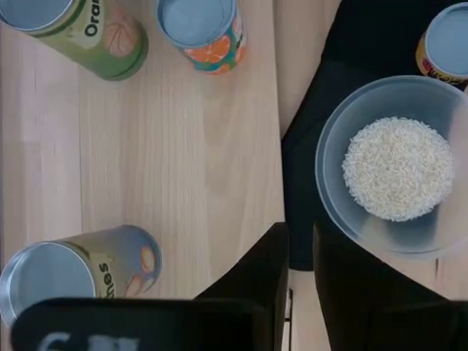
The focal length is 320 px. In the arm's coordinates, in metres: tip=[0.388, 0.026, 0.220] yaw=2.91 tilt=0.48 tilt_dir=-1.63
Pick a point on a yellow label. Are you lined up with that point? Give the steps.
Yellow label: at (427, 68)
Spot straight below the gripper: (299, 224)
Gap right in the picture ≈ 0.123 m
Gap up in the picture ≈ 0.145 m
Picture right, in the arm's axes = (cos(yaw), sin(yaw)) = (cos(2.91), sin(2.91)) = (-0.973, 0.230)
Picture up, in the arm's axes = (-sin(yaw), cos(yaw)) = (-0.230, -0.973)
Move = gap right × picture right + gap up × picture up = 0.123 × (-0.973, 0.230) + 0.145 × (-0.230, -0.973) = (-0.153, -0.113) m
New position = tip + move = (0.388, 0.026) + (-0.153, -0.113) = (0.235, -0.087) m
Distance to move = √((-0.153)² + (-0.113)²) = 0.190 m
Lined up (within 0.02 m)? 0.190 ≥ 0.02, so no
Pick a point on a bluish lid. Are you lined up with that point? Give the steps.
Bluish lid: at (193, 19)
Spot straight below the gripper: (299, 224)
Gap right in the picture ≈ -0.080 m
Gap up in the picture ≈ 0.159 m
Picture right, in the arm's axes = (cos(yaw), sin(yaw)) = (cos(2.91), sin(2.91)) = (-0.973, 0.230)
Picture up, in the arm's axes = (-sin(yaw), cos(yaw)) = (-0.230, -0.973)
Move = gap right × picture right + gap up × picture up = -0.080 × (-0.973, 0.230) + 0.159 × (-0.230, -0.973) = (0.041, -0.173) m
New position = tip + move = (0.388, 0.026) + (0.041, -0.173) = (0.429, -0.147) m
Distance to move = √(0.041² + (-0.173)²) = 0.178 m
Lined up (within 0.02 m)? 0.178 ≥ 0.02, so no
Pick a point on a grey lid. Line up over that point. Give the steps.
Grey lid: at (466, 37)
Spot straight below the gripper: (299, 224)
Gap right in the picture ≈ 0.153 m
Gap up in the picture ≈ 0.167 m
Picture right, in the arm's axes = (cos(yaw), sin(yaw)) = (cos(2.91), sin(2.91)) = (-0.973, 0.230)
Picture up, in the arm's axes = (-sin(yaw), cos(yaw)) = (-0.230, -0.973)
Move = gap right × picture right + gap up × picture up = 0.153 × (-0.973, 0.230) + 0.167 × (-0.230, -0.973) = (-0.187, -0.127) m
New position = tip + move = (0.388, 0.026) + (-0.187, -0.127) = (0.201, -0.101) m
Distance to move = √((-0.187)² + (-0.127)²) = 0.226 m
Lined up to begin with (within 0.02 m)? 0.226 ≥ 0.02, so no
